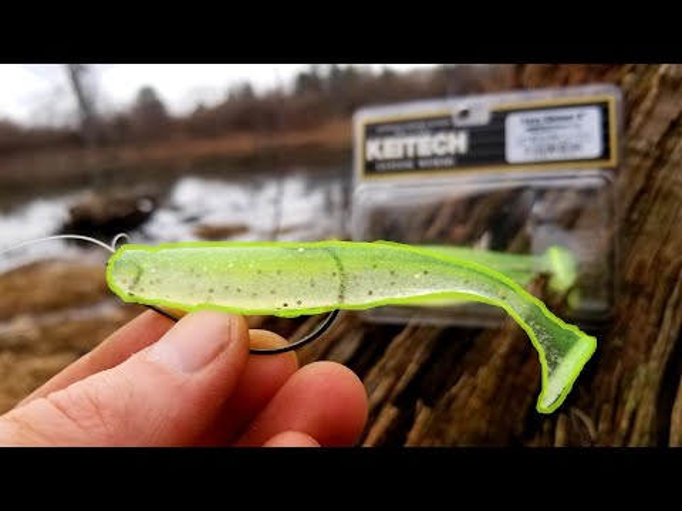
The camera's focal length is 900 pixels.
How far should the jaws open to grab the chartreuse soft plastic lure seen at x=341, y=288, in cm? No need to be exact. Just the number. 2
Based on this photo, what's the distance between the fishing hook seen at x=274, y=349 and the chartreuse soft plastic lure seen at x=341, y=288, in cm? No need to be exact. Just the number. 4
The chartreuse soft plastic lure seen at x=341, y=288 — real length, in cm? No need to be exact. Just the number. 14
